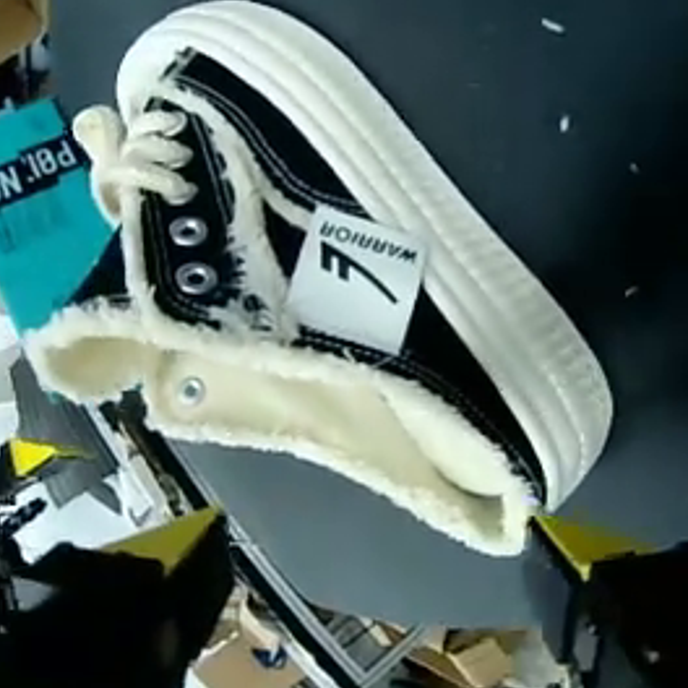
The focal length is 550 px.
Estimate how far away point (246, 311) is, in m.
0.14
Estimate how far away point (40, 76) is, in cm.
222.2
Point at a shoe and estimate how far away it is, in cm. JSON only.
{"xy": [334, 295], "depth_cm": 15.0}
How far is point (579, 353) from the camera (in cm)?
16.1
